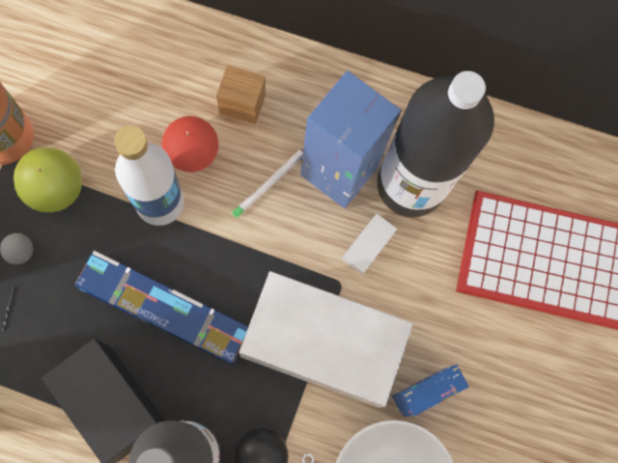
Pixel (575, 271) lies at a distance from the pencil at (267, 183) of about 39 cm.
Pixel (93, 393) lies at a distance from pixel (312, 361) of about 24 cm.
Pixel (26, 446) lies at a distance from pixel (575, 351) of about 66 cm.
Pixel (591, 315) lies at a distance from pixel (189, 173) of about 52 cm.
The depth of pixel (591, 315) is 102 cm.
